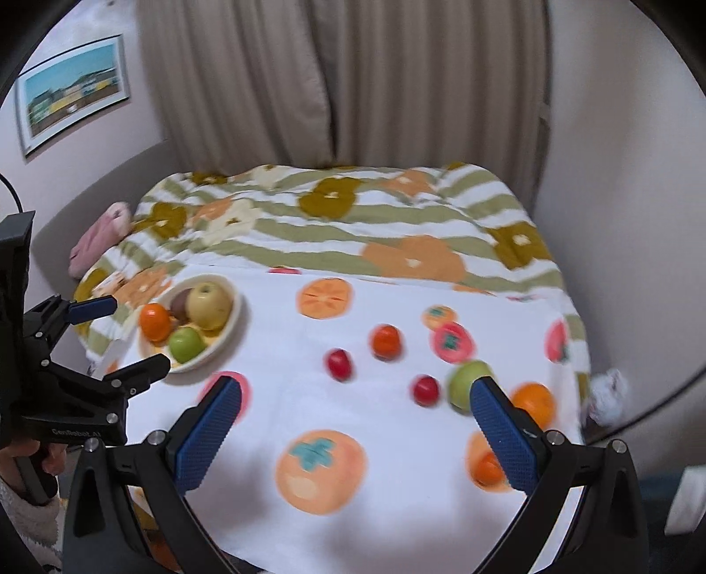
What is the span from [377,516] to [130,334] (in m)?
0.48

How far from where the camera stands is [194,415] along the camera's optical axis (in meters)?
0.08

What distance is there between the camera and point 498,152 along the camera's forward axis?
1046 mm

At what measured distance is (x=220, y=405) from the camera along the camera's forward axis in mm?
88

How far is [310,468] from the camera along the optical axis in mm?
239

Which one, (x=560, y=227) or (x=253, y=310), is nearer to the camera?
(x=253, y=310)

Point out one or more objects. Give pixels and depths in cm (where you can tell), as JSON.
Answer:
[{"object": "cream bowl", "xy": [236, 318]}, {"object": "small orange", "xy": [488, 468], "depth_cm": 19.8}, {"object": "green apple", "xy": [463, 384], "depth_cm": 25.0}]

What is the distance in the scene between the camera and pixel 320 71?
2.692ft

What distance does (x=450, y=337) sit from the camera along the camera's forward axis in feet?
1.11

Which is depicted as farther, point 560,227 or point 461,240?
point 560,227

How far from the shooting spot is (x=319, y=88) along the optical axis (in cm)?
86.5

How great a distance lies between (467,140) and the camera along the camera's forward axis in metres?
1.05

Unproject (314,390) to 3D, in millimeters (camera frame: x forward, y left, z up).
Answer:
(302, 44, -103)

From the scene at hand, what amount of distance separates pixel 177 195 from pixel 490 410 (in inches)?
59.53

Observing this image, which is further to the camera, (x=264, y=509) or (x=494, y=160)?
(x=494, y=160)

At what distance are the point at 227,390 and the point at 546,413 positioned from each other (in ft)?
0.94

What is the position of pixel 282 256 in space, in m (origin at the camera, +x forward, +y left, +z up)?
(0.808, 0.218, 0.139)

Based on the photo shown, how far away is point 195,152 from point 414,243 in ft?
4.88
